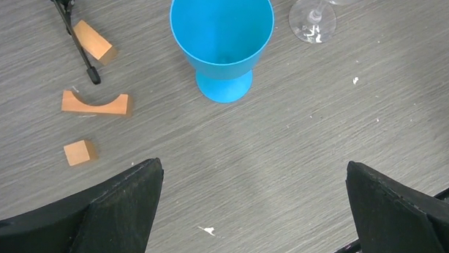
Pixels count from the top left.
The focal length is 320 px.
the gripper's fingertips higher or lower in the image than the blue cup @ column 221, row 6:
lower
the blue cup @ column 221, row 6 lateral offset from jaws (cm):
left by 3.3
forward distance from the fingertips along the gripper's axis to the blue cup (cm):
20.5
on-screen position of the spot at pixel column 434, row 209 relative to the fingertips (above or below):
below
